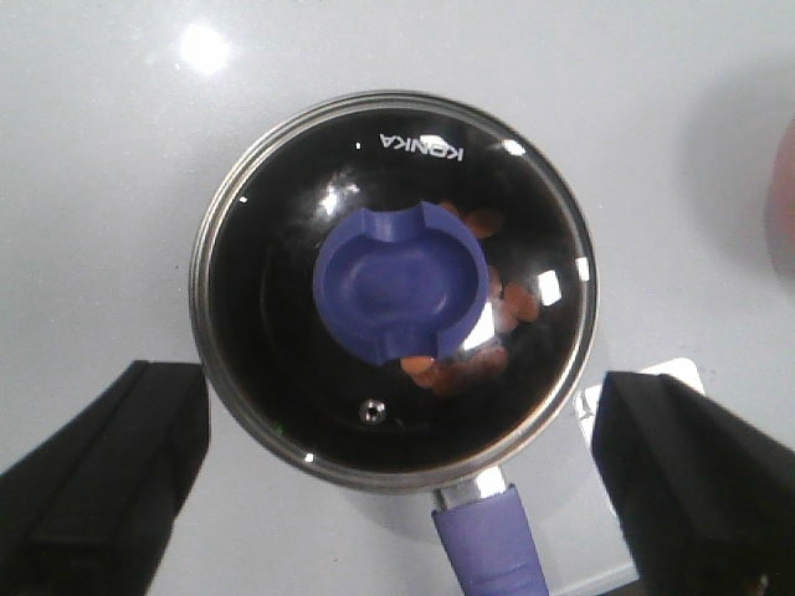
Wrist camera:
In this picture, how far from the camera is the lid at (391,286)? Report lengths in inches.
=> 8.4 inches.
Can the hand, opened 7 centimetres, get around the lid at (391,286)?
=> No.
